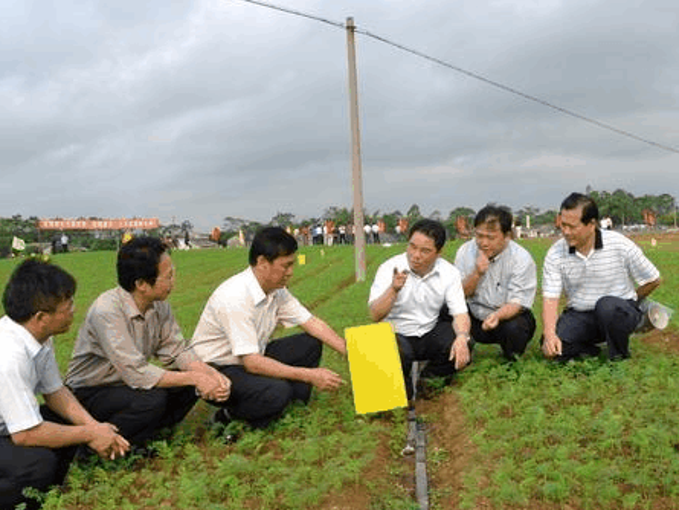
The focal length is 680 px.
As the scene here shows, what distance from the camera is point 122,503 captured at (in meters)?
3.53

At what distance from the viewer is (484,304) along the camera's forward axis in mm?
5775

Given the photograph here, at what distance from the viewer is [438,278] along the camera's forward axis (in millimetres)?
5275

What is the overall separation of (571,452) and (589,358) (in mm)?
1949

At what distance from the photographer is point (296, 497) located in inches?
132

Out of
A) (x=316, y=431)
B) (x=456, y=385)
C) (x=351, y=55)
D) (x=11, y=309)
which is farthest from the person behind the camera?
(x=351, y=55)

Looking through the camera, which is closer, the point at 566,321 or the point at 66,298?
the point at 66,298

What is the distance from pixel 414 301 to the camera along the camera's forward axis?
17.6ft

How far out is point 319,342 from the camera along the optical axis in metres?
5.08

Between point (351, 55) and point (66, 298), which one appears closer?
point (66, 298)

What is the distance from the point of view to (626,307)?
509 centimetres

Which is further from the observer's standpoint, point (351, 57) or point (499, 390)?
point (351, 57)

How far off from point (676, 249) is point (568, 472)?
25232mm

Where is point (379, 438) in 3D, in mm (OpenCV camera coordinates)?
(254, 1161, 4281)

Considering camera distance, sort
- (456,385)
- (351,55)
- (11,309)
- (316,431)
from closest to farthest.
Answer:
1. (11,309)
2. (316,431)
3. (456,385)
4. (351,55)

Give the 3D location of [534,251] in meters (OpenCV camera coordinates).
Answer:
(8.00, -0.15, 27.20)

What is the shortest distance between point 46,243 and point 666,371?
54.4 meters

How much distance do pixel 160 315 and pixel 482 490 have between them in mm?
2320

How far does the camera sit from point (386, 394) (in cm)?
463

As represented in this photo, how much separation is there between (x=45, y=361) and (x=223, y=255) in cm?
2937

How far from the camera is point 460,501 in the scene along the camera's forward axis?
132 inches

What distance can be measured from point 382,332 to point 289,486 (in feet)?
4.96

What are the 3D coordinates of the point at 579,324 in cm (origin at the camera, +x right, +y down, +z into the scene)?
(194, 56, 537)
